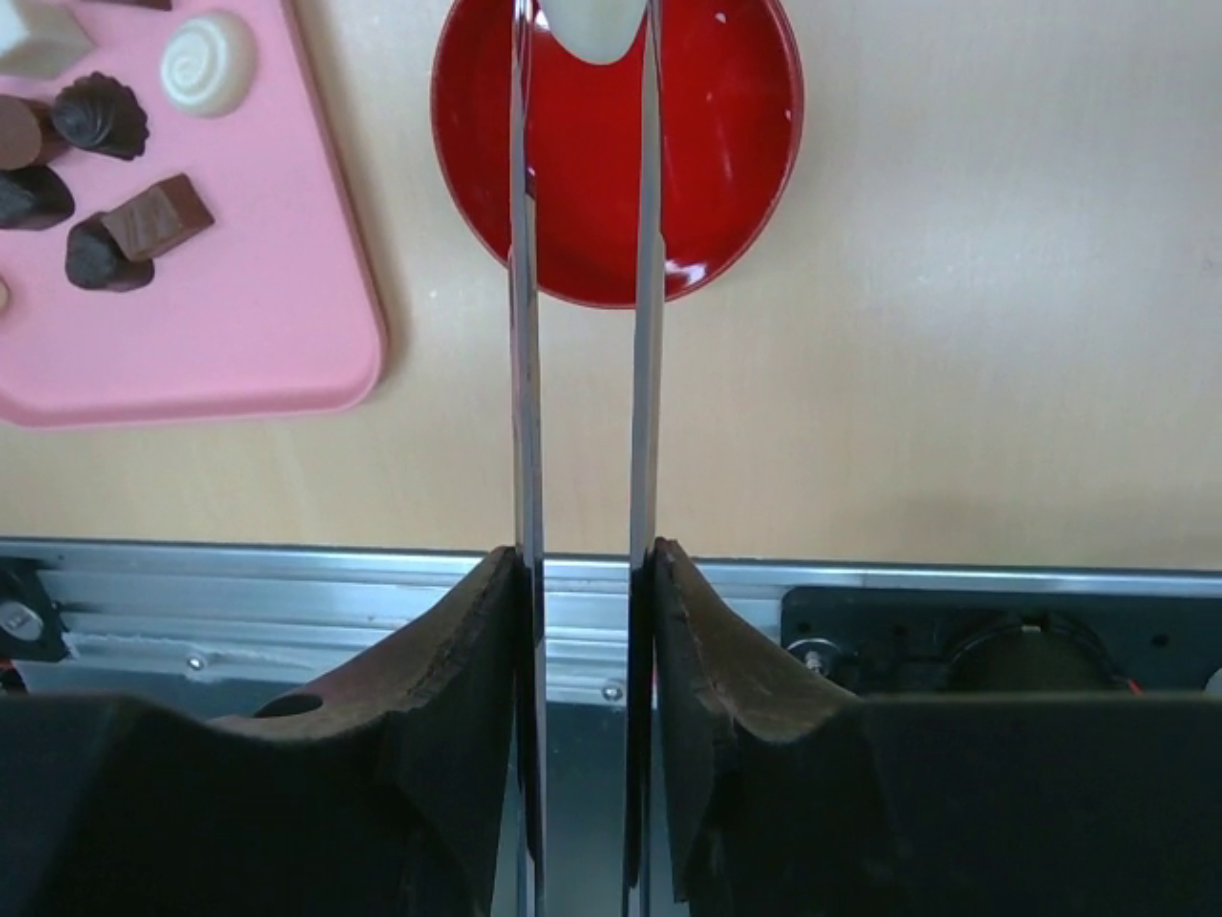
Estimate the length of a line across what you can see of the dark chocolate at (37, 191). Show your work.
Real size ≈ 2.4 cm
Edge pixels: (37, 167), (37, 230)
Size in pixels = 230 − 167 = 63 px
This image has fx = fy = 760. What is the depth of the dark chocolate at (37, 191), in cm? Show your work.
Depth = focal length × real size / size in pixels = 760 × 2.4 / 63 = 29.0 cm
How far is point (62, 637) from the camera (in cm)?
42.9
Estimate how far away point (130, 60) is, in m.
0.26
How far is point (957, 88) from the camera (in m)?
0.23
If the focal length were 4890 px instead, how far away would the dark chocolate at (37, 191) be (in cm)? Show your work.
Depth = focal length × real size / size in pixels = 4890 × 2.4 / 63 = 186.3 cm
